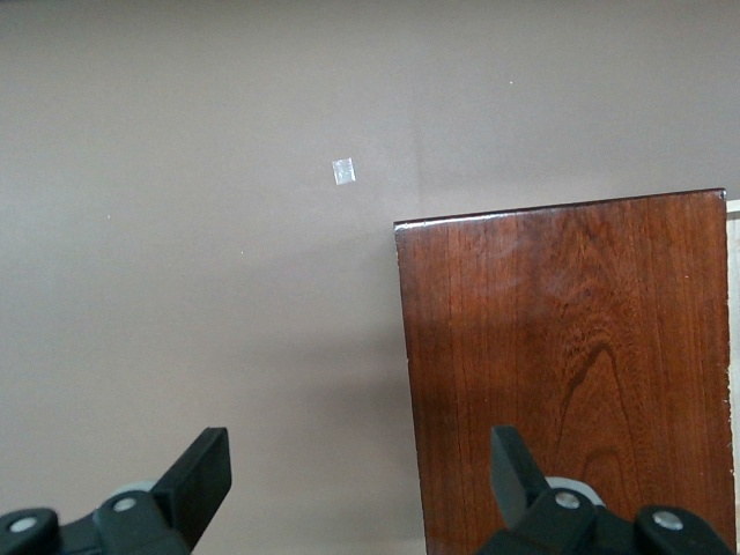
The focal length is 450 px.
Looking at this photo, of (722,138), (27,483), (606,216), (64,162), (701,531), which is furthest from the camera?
(27,483)

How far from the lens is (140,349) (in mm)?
596

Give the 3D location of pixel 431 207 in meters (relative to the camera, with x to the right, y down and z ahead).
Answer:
(0.072, -0.093, 0.555)

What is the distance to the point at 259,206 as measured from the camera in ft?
1.857

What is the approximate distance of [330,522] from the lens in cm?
60.6

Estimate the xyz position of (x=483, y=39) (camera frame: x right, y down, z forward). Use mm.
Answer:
(131, -289, 530)

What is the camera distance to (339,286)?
571 millimetres

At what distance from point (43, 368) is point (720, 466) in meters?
0.775

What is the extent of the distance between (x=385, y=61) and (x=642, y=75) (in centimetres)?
30.4

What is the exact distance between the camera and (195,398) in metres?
0.599

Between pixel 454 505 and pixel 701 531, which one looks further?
pixel 454 505

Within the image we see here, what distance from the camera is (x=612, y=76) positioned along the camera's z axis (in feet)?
1.728

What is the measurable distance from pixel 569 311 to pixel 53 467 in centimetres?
70.0

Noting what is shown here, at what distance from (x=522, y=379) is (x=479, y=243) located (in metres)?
0.116

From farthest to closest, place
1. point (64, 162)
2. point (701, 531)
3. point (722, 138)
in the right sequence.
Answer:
1. point (64, 162)
2. point (722, 138)
3. point (701, 531)

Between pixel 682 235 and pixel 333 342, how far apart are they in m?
0.391

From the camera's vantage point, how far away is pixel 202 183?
1.859 feet

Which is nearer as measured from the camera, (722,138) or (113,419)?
(722,138)

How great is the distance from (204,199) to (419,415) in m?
0.388

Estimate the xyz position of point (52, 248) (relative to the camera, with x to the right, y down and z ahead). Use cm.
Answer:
(-42.5, -4.6, 58.8)

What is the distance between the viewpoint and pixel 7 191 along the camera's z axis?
22.96 inches

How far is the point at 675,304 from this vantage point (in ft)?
1.148

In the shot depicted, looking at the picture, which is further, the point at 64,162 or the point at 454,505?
the point at 64,162
